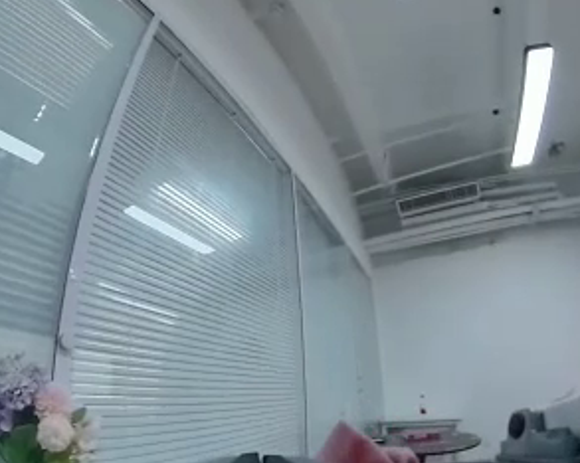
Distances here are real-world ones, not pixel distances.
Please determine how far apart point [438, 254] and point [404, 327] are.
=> 962 millimeters
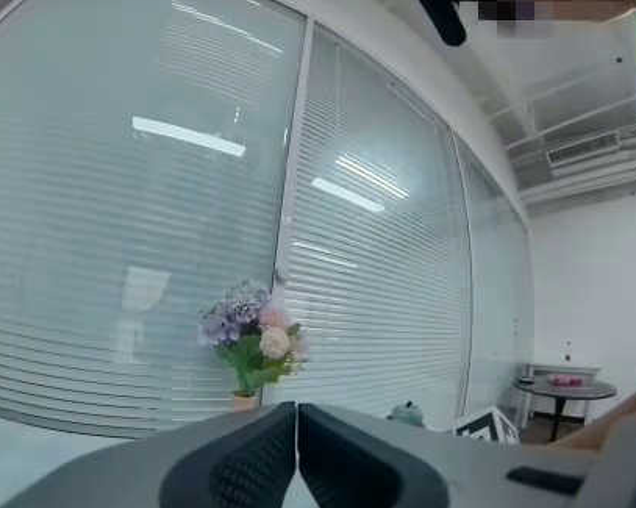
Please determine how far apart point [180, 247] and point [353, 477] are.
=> 500 millimeters
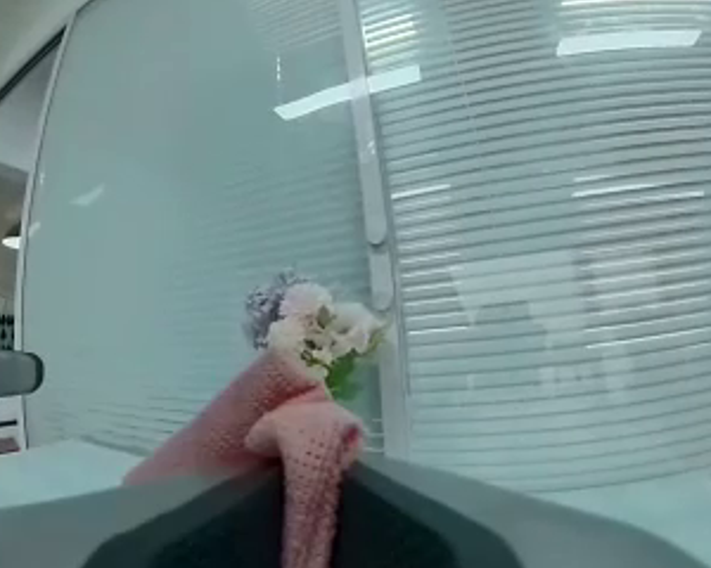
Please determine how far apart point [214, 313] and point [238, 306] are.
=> 56 millimeters
